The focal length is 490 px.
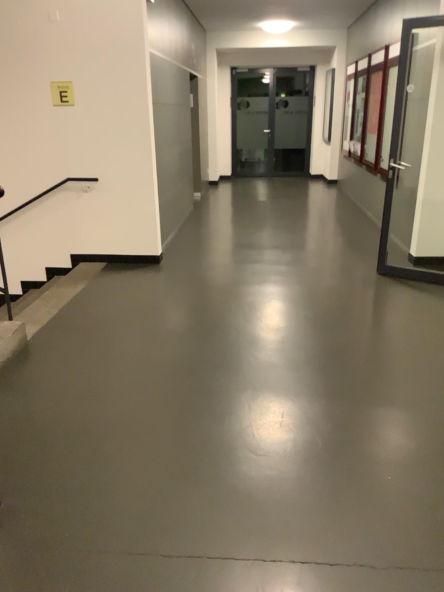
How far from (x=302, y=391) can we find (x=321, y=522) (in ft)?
3.13

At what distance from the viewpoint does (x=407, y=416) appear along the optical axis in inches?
99.2

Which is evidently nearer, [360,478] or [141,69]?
[360,478]

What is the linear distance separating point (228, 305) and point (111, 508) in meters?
2.22

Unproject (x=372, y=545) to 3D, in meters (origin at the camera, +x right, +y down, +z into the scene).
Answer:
(0.55, 0.93, 1.78)

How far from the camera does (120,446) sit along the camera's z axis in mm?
2320

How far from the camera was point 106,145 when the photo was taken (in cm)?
491

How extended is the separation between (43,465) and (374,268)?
3.63 meters

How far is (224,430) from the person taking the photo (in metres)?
2.43

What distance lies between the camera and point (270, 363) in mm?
3078

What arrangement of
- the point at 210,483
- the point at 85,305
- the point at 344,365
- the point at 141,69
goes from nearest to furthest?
the point at 210,483 < the point at 344,365 < the point at 85,305 < the point at 141,69

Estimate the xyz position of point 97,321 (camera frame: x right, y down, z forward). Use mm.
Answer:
(-942, 243, 3713)

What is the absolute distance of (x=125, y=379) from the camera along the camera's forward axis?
2.91 m

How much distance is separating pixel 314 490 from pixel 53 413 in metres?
1.40

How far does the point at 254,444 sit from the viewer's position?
232cm

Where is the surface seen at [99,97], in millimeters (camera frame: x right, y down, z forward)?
(-1205, -1907, 4844)

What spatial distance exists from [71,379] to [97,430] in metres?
0.57

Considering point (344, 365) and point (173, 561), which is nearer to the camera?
point (173, 561)

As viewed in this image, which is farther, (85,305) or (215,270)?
(215,270)

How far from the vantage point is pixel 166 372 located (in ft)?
9.79

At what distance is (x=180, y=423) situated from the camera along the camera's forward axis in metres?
2.50

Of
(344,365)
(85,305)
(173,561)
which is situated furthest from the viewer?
(85,305)

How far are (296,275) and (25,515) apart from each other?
10.8ft
